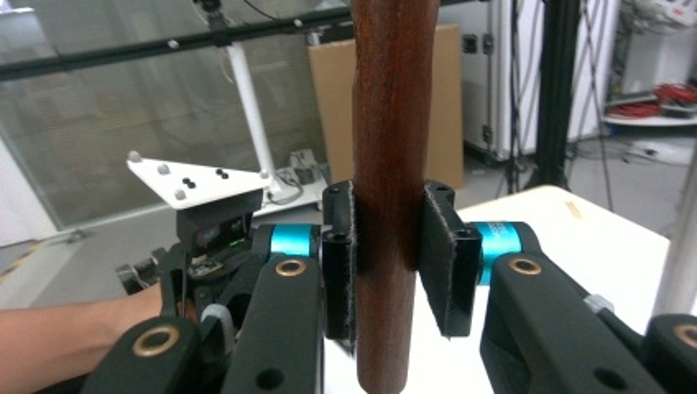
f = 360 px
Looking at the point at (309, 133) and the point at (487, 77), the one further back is the point at (309, 133).
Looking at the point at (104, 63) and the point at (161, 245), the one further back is the point at (161, 245).
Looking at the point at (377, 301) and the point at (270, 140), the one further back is the point at (270, 140).
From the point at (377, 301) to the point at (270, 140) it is 8 ft.
